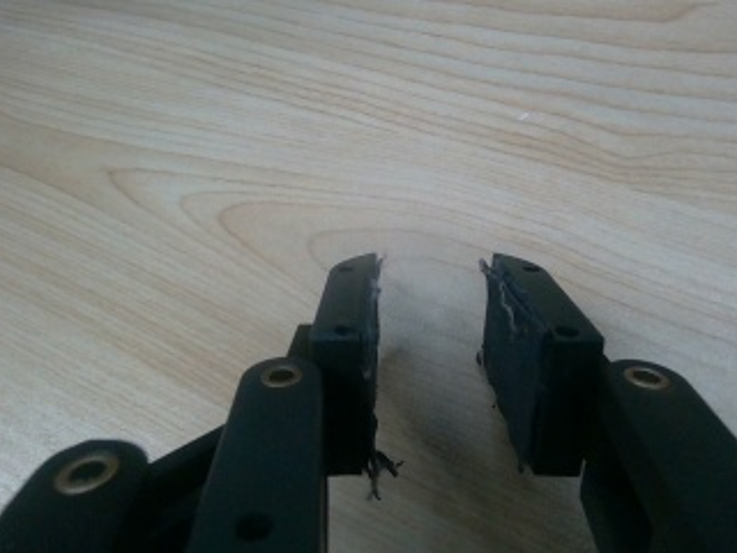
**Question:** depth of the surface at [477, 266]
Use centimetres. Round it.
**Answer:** About 12 cm.

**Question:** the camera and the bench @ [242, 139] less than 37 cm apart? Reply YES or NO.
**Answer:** YES

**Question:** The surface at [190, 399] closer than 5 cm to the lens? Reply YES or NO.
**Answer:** NO

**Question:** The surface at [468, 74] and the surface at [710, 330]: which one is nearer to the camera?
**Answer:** Looks like the surface at [710, 330].

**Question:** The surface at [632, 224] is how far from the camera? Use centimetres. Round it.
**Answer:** I'd say 12 cm.

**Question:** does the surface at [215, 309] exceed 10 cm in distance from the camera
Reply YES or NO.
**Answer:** YES

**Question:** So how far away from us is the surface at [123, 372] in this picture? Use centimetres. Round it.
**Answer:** Close to 12 cm.

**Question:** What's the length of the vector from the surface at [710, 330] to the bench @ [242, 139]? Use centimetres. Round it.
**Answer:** About 14 cm apart.

